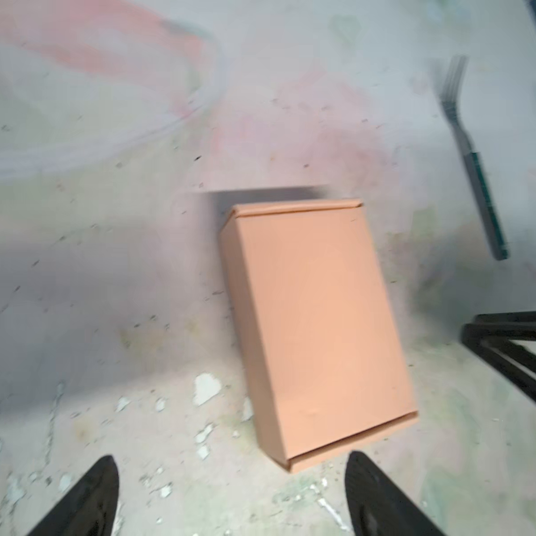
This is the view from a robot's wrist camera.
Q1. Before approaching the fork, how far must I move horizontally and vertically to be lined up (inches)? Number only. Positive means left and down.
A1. [-11.0, -2.5]

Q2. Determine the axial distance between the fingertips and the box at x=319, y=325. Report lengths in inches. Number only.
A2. 4.1

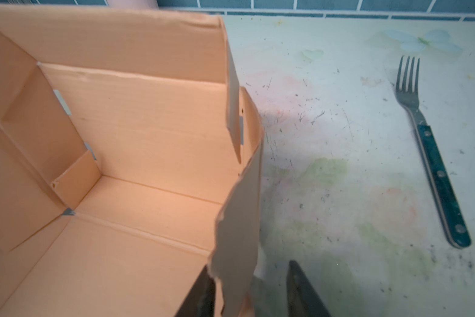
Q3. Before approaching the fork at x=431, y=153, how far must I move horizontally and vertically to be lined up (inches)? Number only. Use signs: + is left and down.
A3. [-6.9, +0.0]

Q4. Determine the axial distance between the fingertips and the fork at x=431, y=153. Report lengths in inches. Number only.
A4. 4.4

